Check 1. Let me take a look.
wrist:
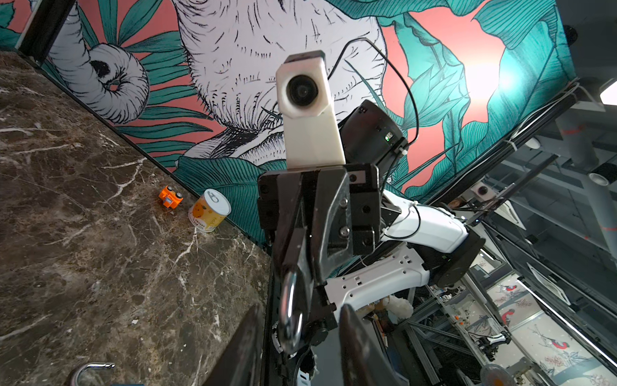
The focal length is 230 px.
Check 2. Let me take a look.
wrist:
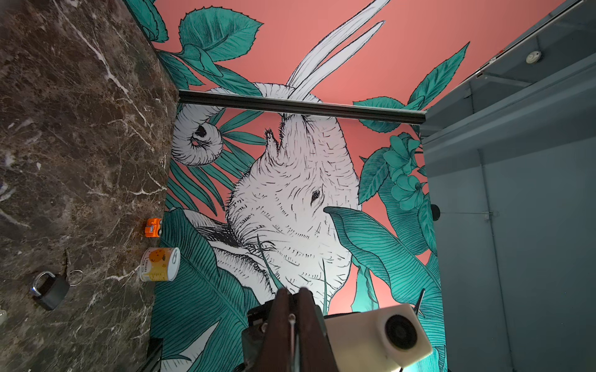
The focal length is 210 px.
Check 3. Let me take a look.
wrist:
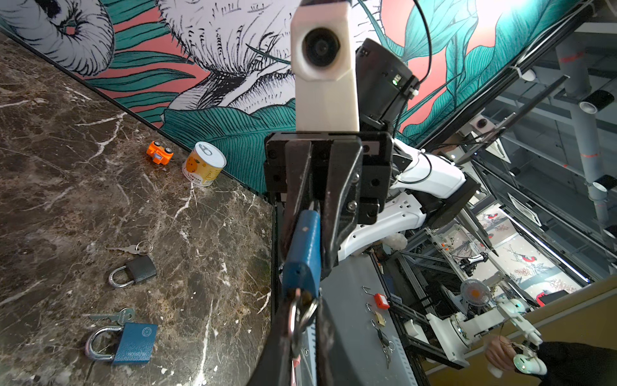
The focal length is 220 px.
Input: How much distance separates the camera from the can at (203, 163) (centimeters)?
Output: Around 46.7 centimetres.
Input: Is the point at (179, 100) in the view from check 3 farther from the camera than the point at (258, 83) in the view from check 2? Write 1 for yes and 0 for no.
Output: 0
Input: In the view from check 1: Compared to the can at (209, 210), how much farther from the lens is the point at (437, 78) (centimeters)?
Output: Around 10.4 centimetres.
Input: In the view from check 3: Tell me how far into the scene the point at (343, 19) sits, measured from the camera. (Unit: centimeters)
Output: Around 11.1 centimetres.
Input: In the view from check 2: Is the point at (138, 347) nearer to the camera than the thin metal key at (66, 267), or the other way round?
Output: The thin metal key at (66, 267).
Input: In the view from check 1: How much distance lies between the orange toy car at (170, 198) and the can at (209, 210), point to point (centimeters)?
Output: Around 8.2 centimetres.
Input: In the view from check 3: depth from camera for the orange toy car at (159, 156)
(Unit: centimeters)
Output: Around 44.0 centimetres.
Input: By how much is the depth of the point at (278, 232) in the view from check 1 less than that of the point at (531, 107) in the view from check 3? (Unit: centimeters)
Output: 36.7 centimetres.
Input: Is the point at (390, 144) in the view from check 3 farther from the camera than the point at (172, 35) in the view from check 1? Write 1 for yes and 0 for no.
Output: 0
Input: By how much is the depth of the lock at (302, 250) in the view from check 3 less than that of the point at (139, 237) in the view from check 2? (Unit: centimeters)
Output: 39.2 centimetres.
